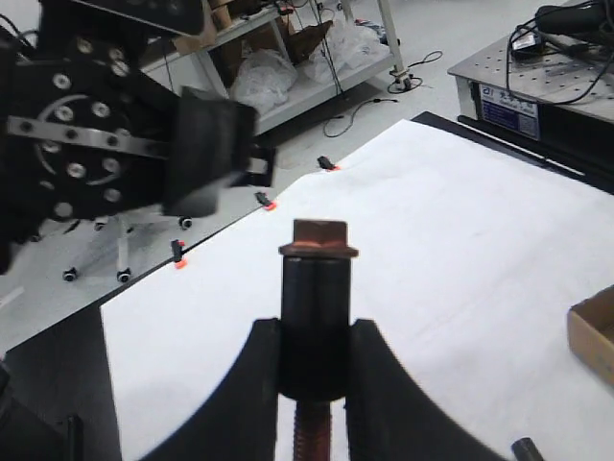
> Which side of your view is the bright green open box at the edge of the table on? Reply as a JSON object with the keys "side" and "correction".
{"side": "right", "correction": "The open box is brown, not bright green."}
> In this picture, how far from the camera is the surface at (x=148, y=253)? Report lengths in millimetres. Just the number.
2275
> How far from the camera would you say the point located at (x=314, y=322) is? Report lengths in millimetres. Just the number.
112
> What's the distance from my viewpoint to the surface at (x=448, y=20)? Report lengths in millimetres. Just the number.
2792
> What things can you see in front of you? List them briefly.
White-covered table, brown box, orange-and-black clips, black gripper parts, cables, wheeled furniture, clear plastic bags
> camera distance: the surface at (x=425, y=379) less than the surface at (x=211, y=134)?
Nope
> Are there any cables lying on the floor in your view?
Yes, there are.
